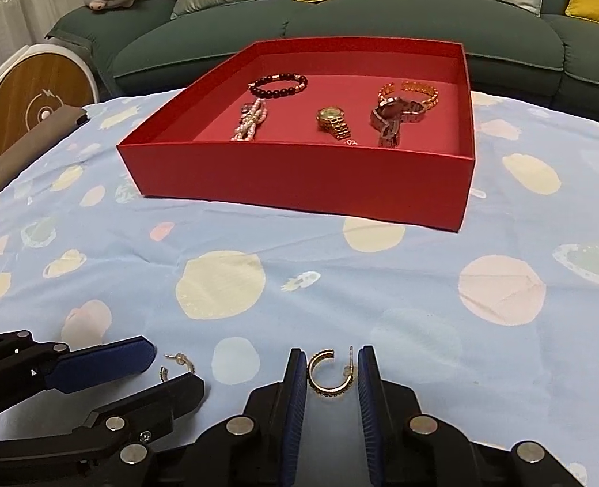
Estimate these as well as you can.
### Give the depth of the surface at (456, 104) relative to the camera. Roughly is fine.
12 inches.

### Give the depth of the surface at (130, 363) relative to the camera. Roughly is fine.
6 inches.

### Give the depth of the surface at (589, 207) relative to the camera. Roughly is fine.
7 inches.

